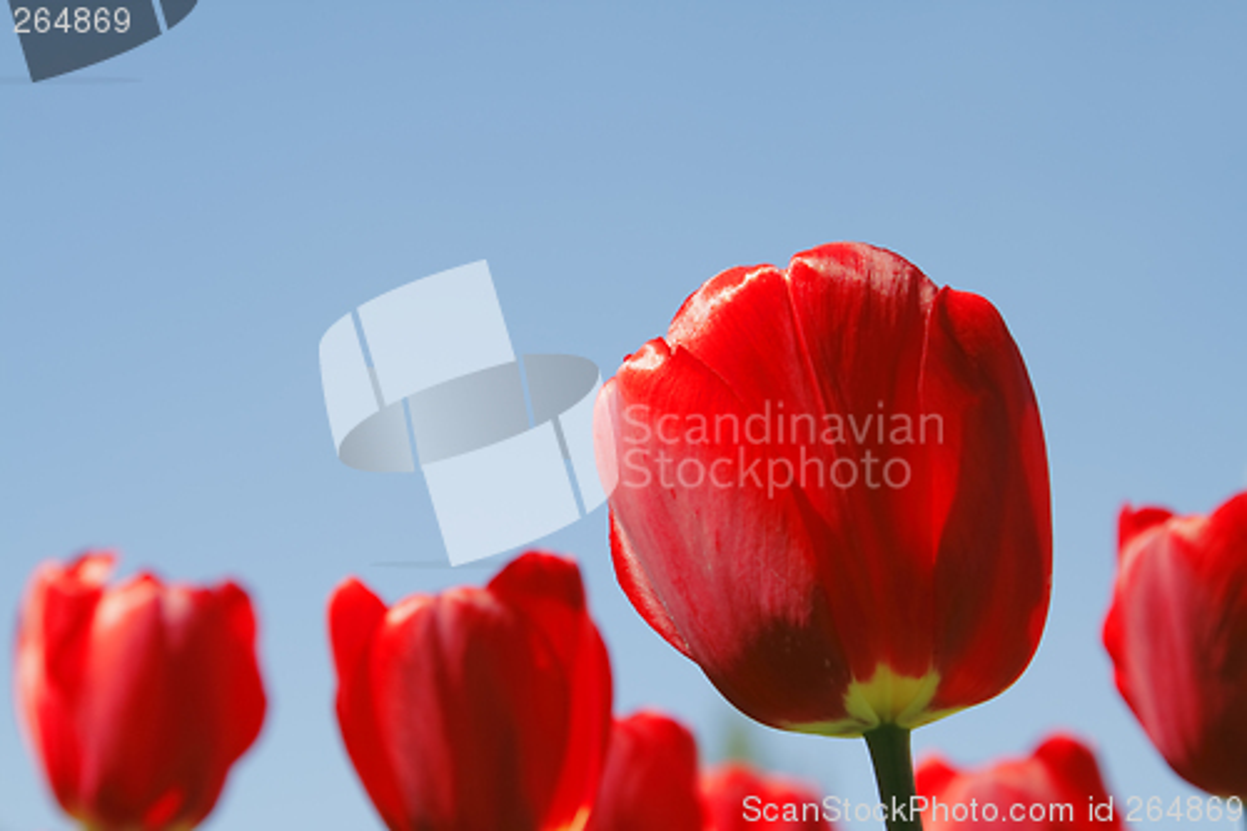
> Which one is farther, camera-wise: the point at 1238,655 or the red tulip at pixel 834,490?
My answer is the point at 1238,655.
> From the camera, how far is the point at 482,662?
Looks like 335 millimetres.
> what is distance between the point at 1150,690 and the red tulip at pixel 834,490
About 109 millimetres.
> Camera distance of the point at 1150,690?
346 millimetres, roughly.
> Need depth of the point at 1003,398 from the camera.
Depth: 273 millimetres.
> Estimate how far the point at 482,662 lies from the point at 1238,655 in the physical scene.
approx 134 millimetres
